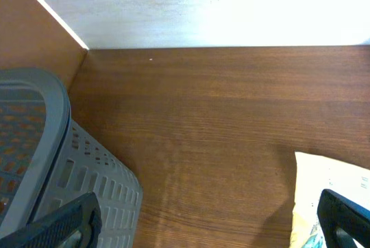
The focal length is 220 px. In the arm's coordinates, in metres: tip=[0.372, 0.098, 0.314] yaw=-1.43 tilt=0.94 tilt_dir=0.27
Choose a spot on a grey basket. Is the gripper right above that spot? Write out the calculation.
Grey basket: pixel (53, 165)
Spot straight below the gripper: (241, 230)
Gap right in the image ~ -0.128 m
Gap up in the image ~ 0.034 m
Image right, in the arm's axes = (cos(yaw), sin(yaw)) = (cos(-1.43), sin(-1.43)) = (0.140, -0.990)
Image up, in the arm's axes = (-sin(yaw), cos(yaw)) = (0.990, 0.140)
Move = gap right * image right + gap up * image up = -0.128 * (0.140, -0.990) + 0.034 * (0.990, 0.140) = (0.016, 0.131) m
Goal = tip + move = (0.372, 0.098) + (0.016, 0.131) = (0.388, 0.229) m
Distance to move = sqrt(0.016**2 + 0.131**2) = 0.132 m
Lined up (within 0.02 m)? 0.132 >= 0.02, so no
